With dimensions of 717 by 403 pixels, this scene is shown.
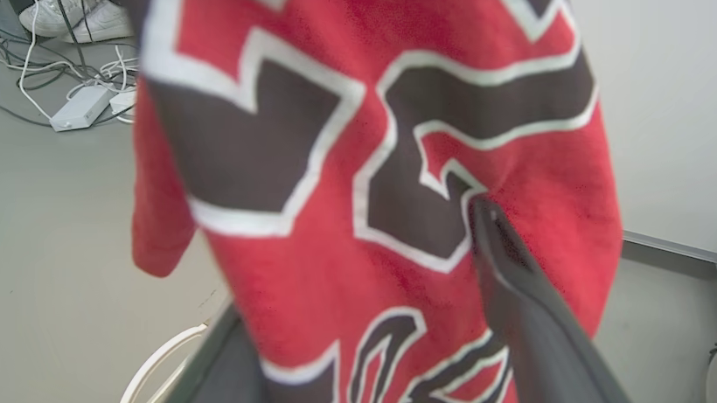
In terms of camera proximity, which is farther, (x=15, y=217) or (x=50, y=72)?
(x=50, y=72)

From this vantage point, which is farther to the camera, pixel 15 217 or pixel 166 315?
pixel 15 217

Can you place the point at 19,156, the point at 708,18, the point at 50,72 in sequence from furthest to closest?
the point at 50,72 → the point at 19,156 → the point at 708,18

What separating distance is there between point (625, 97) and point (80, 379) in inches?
32.25

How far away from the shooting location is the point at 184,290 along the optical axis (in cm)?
71.2

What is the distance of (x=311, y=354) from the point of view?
0.076 m

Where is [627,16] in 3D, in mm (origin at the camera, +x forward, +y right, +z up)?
(459, 314, 218)

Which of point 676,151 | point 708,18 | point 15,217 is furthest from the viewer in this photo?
point 15,217

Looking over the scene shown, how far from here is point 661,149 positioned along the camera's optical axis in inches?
21.01

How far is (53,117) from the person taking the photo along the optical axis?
3.656 feet

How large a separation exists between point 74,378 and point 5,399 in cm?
8.7

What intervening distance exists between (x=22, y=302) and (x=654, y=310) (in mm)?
996

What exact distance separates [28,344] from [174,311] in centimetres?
20.5

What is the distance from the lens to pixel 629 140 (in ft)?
1.792

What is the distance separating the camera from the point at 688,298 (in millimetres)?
628

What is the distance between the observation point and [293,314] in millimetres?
72

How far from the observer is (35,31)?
1414 millimetres

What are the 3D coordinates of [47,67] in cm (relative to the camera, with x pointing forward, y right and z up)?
(137.9, -96.0, 41.5)

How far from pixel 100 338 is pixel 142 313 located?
62 mm

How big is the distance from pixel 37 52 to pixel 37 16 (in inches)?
4.60

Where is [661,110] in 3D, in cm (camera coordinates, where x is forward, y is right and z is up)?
(50.5, 38.9, 11.7)

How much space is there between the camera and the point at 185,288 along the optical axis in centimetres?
71.7

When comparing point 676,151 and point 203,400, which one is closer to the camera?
point 203,400
